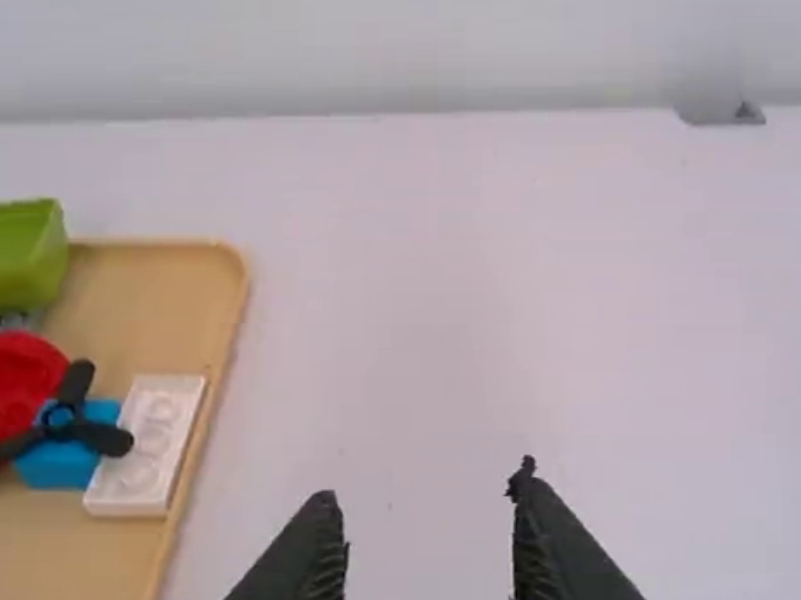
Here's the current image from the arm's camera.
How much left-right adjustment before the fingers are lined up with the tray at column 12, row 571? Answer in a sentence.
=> Compared with the fingertips, the tray at column 12, row 571 sits off to the side by 0.153 m to the left.
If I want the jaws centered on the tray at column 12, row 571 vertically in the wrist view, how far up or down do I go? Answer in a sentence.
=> In the gripper's frame, the tray at column 12, row 571 sits relative to its pointing line, up or down, at 0.136 m down.
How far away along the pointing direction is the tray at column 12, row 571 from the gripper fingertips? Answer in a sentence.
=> The gripper's remaining advance to be level with the tray at column 12, row 571 is 0.104 m.
